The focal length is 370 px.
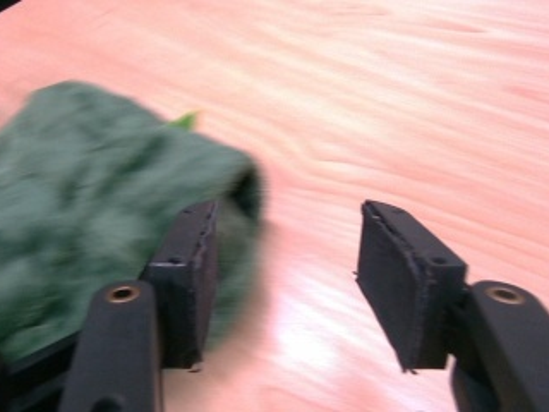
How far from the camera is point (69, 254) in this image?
161 mm

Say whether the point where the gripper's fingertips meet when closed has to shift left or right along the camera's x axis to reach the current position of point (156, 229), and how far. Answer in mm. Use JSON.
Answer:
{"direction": "left", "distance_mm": 55}

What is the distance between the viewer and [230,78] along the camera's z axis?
0.920 feet

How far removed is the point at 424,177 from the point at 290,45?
0.524 ft

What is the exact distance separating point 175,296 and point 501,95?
0.239 metres

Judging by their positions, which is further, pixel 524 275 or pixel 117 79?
pixel 117 79

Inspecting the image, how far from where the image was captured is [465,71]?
0.815ft

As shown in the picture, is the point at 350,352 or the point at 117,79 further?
the point at 117,79

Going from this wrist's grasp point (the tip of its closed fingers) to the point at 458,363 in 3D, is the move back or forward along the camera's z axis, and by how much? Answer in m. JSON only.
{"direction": "back", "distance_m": 0.044}

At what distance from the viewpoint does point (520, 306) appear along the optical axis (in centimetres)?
6.4

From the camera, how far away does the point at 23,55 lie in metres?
0.353

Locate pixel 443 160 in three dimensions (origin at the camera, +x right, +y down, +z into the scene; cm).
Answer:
(9.2, -2.5, 20.8)

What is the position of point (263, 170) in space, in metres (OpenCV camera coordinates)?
(-0.007, -0.021, 0.221)

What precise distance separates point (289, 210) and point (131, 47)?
0.239 metres

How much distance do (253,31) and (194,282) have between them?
0.963 ft

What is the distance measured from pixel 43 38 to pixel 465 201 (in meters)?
0.413

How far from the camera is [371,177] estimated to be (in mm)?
207

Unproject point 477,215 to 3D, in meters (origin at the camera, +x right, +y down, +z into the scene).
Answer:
(0.098, 0.005, 0.185)

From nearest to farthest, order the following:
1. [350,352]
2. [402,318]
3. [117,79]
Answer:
[402,318] → [350,352] → [117,79]

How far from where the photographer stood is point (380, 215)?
94 millimetres

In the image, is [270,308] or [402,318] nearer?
[402,318]

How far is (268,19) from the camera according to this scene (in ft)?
1.061

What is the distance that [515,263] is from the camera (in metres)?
0.169

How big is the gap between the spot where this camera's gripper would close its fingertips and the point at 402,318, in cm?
4.4

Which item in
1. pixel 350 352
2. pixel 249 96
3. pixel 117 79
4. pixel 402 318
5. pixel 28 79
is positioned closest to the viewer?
pixel 402 318

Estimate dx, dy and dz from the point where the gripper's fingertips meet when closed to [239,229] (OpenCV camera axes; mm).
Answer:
(-20, 4, 62)

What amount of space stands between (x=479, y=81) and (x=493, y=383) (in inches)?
9.21
